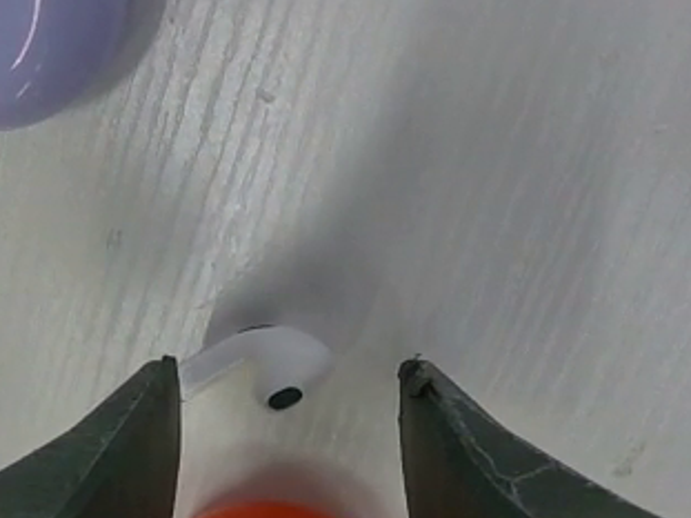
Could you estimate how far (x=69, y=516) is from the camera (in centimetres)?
7.9

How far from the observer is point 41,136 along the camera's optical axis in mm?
152

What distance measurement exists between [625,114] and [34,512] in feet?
0.336

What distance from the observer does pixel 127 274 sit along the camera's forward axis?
6.19 inches

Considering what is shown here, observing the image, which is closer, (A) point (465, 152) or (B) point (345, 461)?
(A) point (465, 152)

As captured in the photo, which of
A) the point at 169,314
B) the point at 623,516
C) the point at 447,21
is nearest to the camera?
the point at 623,516

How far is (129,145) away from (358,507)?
3.12 inches

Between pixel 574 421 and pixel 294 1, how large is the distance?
8.5 centimetres

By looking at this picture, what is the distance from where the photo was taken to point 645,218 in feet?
0.460

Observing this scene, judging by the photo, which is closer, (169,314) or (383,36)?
(383,36)

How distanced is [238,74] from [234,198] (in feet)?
0.070

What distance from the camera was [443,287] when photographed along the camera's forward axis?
0.149 meters

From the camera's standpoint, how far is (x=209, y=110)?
14.6 cm

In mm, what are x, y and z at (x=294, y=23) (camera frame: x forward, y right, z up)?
(140, -8, 38)

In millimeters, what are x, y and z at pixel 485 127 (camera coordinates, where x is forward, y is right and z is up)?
(140, 22, 21)

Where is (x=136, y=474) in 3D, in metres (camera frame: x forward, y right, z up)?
(0.103, -0.025, -0.026)

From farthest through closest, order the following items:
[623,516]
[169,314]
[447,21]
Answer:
[169,314], [447,21], [623,516]

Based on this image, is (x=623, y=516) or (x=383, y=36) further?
(x=383, y=36)

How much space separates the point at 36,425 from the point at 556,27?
0.122 metres

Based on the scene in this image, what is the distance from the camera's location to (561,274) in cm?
14.5

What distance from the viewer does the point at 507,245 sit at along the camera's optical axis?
0.145 m

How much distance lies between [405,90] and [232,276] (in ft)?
0.147

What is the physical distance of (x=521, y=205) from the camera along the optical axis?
14.3 cm
